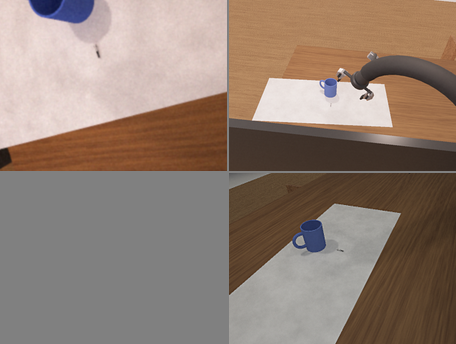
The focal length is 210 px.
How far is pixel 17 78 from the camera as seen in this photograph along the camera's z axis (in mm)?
440

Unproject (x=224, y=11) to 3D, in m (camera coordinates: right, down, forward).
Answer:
(0.136, -0.091, 0.290)

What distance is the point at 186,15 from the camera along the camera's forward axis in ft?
1.01

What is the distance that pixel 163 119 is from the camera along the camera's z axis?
338 mm

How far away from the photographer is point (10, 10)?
418mm

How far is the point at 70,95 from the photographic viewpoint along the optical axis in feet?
1.30

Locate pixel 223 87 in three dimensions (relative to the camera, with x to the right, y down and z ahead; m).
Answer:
(0.144, 0.003, 0.302)

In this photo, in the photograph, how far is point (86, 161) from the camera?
405 mm

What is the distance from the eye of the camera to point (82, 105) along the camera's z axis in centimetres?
38.9

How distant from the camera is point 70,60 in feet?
1.26

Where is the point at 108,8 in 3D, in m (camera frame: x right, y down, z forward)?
(-0.009, -0.119, 0.344)

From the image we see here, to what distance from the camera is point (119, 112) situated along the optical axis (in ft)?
1.19
